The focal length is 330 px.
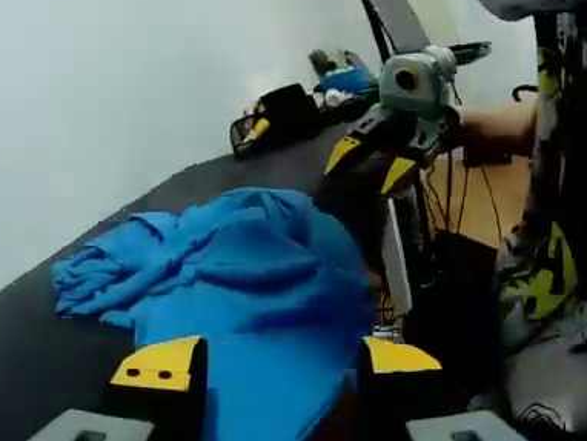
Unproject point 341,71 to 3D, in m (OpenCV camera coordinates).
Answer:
(0.275, -0.815, 1.645)

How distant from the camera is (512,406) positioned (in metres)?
0.171

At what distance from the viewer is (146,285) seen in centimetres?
24.7

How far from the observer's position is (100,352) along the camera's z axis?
0.209 metres

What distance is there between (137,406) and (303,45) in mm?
2455

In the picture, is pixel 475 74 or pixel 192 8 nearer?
pixel 192 8

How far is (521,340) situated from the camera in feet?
0.659

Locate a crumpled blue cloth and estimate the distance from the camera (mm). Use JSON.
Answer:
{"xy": [225, 289], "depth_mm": 197}

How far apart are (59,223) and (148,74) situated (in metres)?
0.560

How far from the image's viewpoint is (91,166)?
715mm

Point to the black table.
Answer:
(9, 351)

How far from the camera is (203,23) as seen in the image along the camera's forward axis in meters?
1.156

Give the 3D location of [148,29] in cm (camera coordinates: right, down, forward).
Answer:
(-49.3, -64.6, 89.1)

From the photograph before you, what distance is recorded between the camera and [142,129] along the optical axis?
0.875m

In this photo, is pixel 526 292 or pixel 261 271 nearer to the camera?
pixel 261 271

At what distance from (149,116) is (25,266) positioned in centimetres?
59.0

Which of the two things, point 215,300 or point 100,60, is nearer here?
point 215,300

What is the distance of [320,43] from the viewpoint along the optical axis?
7.527 feet

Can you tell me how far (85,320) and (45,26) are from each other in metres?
0.803
